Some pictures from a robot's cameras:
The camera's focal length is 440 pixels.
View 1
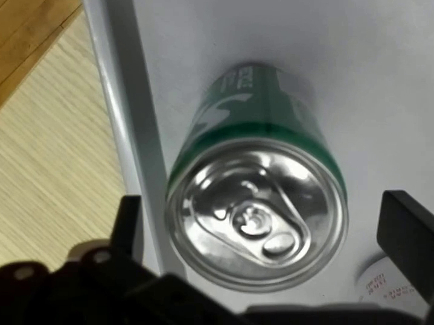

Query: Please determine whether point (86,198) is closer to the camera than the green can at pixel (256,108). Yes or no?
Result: no
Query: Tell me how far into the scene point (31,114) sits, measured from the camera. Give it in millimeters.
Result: The camera is separated from point (31,114) by 242 mm.
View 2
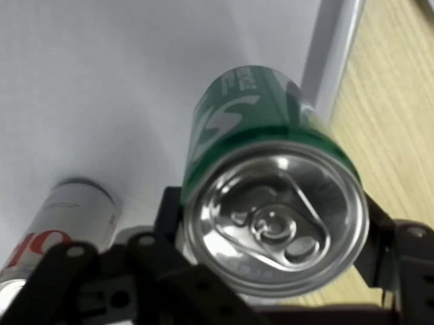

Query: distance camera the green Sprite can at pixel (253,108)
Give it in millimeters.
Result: The photo places the green Sprite can at pixel (253,108) at a depth of 153 mm.
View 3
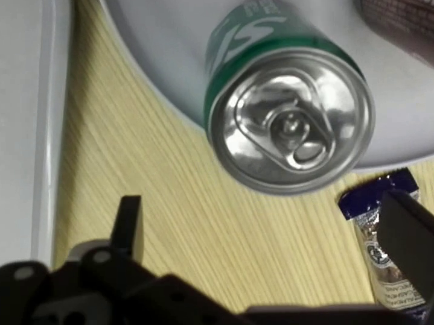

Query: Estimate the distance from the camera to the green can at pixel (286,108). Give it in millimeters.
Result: In this image, the depth of the green can at pixel (286,108) is roughly 144 mm.
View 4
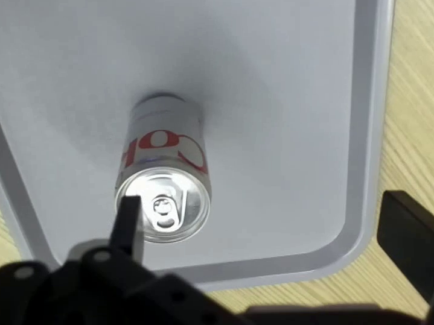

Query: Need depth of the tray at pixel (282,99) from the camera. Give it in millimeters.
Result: The tray at pixel (282,99) has a depth from the camera of 334 mm.
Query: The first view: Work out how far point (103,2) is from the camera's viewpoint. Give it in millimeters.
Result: Relative to the camera, point (103,2) sits at a depth of 200 mm.
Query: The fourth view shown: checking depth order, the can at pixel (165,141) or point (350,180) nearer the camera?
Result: Looking at the can at pixel (165,141) and point (350,180), the camera sits closer to the can at pixel (165,141).
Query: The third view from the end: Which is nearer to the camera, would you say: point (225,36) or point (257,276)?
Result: Measured from the camera, the closer of point (225,36) and point (257,276) is point (257,276).
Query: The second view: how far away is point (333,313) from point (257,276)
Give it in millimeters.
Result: Taking depth into account, point (257,276) and point (333,313) are 51 mm apart.
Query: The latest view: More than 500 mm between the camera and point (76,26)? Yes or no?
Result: no
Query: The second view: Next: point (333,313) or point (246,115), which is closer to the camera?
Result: Between point (246,115) and point (333,313), the nearer to the camera turns out to be point (333,313).
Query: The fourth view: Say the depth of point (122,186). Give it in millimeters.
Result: The camera is separated from point (122,186) by 241 mm.
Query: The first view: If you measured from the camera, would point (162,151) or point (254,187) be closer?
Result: Of point (162,151) and point (254,187), the camera is closer to point (254,187).
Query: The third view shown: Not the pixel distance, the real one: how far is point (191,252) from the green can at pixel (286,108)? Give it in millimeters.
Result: Measured in 3D, the distance from point (191,252) to the green can at pixel (286,108) is 183 mm.
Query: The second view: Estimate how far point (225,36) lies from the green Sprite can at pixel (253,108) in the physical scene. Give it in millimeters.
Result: The green Sprite can at pixel (253,108) and point (225,36) are 132 mm apart.
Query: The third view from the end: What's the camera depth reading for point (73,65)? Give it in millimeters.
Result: Point (73,65) has a depth from the camera of 279 mm.
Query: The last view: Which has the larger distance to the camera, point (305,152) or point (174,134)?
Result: Between point (305,152) and point (174,134), the object deeper in the scene is point (305,152).
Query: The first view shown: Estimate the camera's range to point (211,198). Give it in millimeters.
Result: Seen from the camera, point (211,198) lies at a depth of 129 mm.
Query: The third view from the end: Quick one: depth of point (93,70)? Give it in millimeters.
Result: The camera sees point (93,70) at a depth of 281 mm.
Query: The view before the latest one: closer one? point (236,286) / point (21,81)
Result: From the camera's viewpoint, the closer of point (236,286) and point (21,81) is point (21,81).
